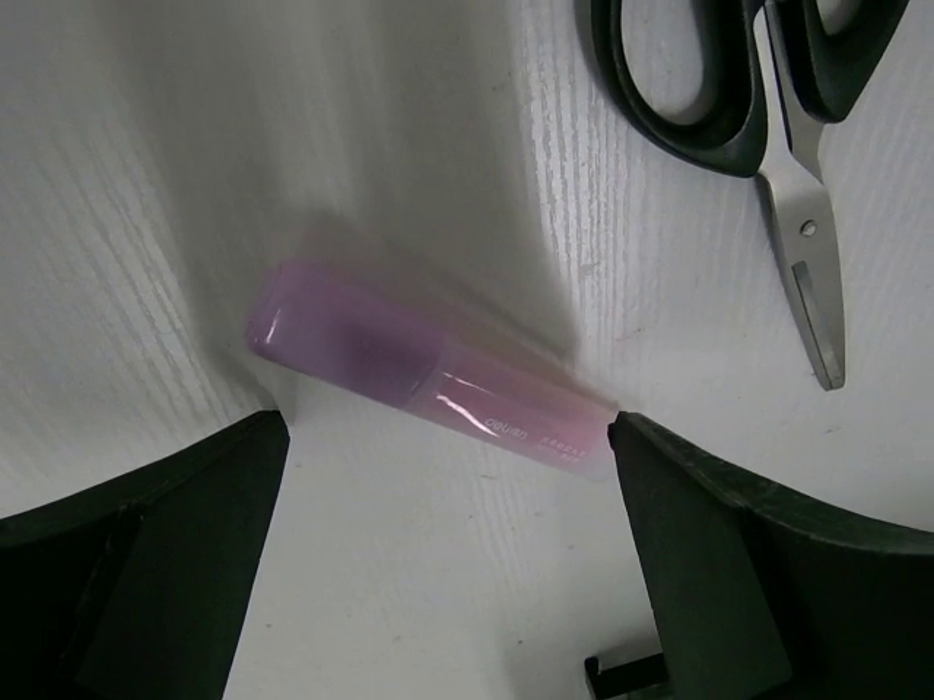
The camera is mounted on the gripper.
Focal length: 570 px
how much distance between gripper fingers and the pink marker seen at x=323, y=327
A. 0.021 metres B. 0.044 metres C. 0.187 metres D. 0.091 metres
B.
